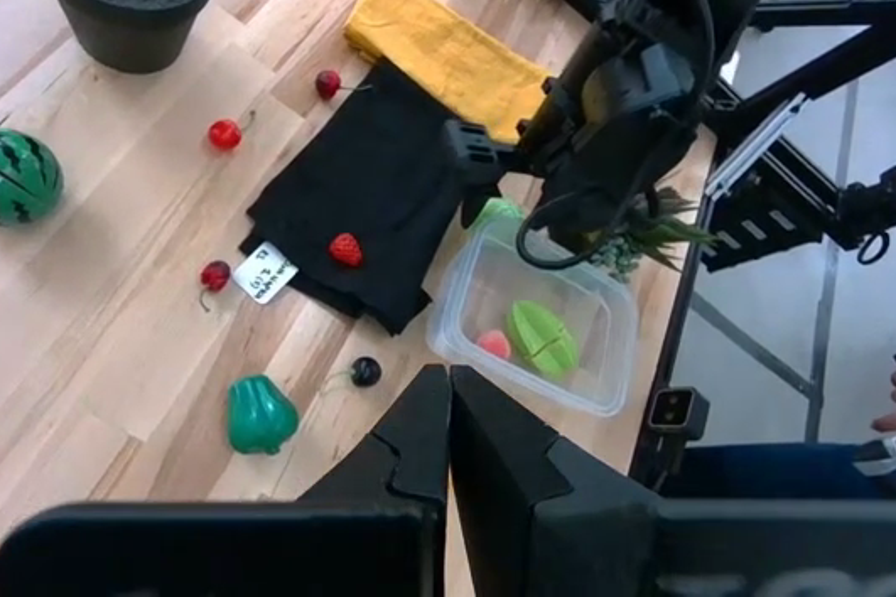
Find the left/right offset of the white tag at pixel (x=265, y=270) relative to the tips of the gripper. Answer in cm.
12.5cm to the left
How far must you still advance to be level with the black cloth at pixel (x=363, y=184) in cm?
40.2cm
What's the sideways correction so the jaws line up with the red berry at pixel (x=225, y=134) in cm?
15.8cm to the left
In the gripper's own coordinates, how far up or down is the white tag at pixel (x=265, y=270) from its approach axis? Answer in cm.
7.4cm down
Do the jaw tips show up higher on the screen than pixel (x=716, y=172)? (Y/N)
N
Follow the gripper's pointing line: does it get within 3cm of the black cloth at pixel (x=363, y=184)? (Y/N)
N
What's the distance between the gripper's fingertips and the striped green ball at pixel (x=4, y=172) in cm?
35.4cm
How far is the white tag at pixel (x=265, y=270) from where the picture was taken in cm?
44.2cm
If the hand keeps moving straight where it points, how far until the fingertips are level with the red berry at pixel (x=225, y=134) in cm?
36.0cm
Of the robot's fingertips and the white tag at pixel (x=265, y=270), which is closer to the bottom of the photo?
the robot's fingertips
